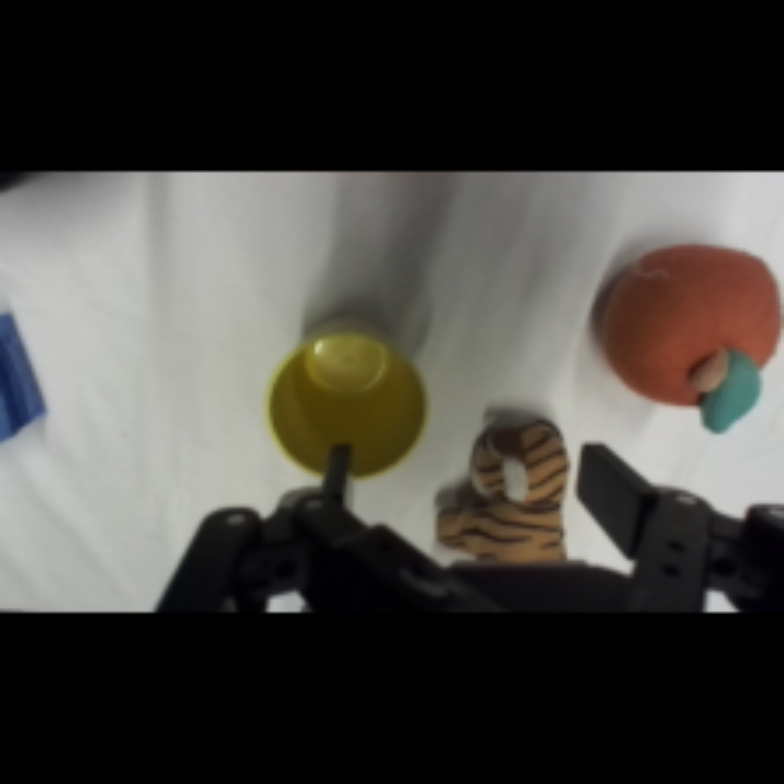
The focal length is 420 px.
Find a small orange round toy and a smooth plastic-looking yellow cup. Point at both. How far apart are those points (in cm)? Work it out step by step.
Small orange round toy: at (687, 323), depth: about 21.6 cm
Smooth plastic-looking yellow cup: at (348, 383), depth: about 28.4 cm
Offset across the image: about 18.3 cm
Depth offset = 28.4 - 21.6 = 6.8 cm
Distance = sqrt(offset across the image^2 + depth offset^2) = sqrt(18.3^2 + 6.8^2) = 19.5 cm
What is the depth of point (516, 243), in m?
0.26
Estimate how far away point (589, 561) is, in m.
0.37
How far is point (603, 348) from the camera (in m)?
0.26
